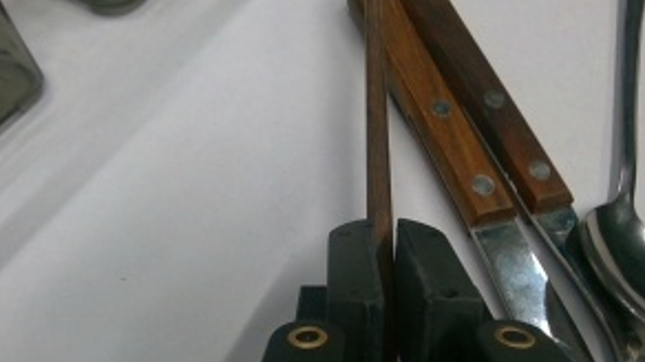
Which is further off, the metal spoon @ x=632, y=263 or the light brown wooden handle @ x=425, y=98?
light brown wooden handle
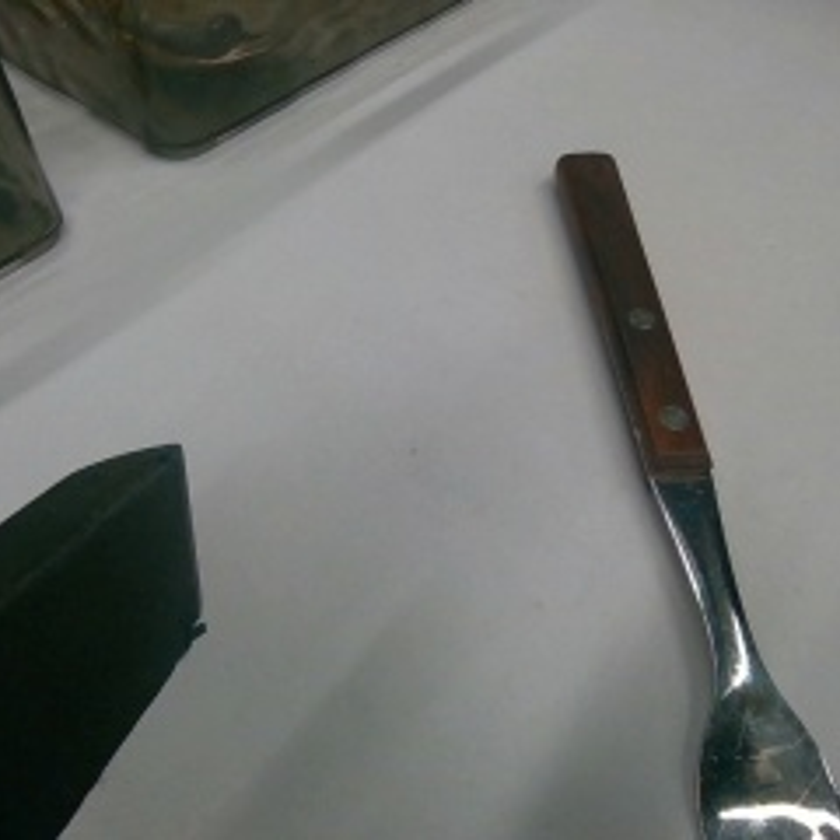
Which is further off, the thin dark metal utensil or the darker handle?
darker handle
